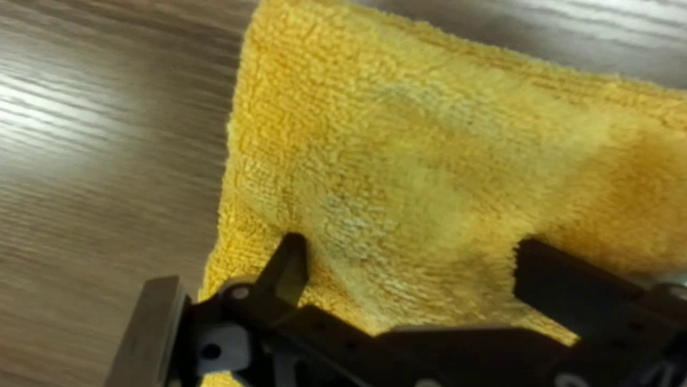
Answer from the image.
Q: am i right that point (657, 338) is further from camera than point (66, 86)
A: No
Q: In three-dimensional space, how far apart are point (350, 81) and point (367, 142)? No need to be exact.
A: 0.02 m
Q: dist point (662, 206) to point (657, 338)? No need to be exact.
A: 0.06 m
Q: How much distance separates the camera from point (241, 18)? No need to be exact.
A: 0.14 m
